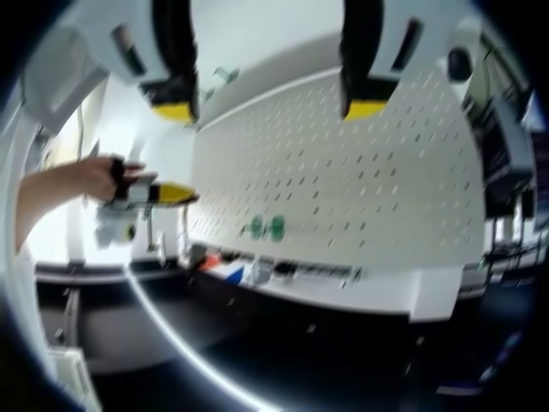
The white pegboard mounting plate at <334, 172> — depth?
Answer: 0.277 m
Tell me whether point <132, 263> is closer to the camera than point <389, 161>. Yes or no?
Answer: no
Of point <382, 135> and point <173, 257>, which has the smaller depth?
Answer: point <382, 135>
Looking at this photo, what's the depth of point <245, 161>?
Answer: 0.400 m
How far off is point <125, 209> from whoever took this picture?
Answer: 0.221 m
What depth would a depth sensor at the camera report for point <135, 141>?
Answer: 0.565 m
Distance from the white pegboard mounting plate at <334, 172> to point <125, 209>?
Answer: 0.345 m
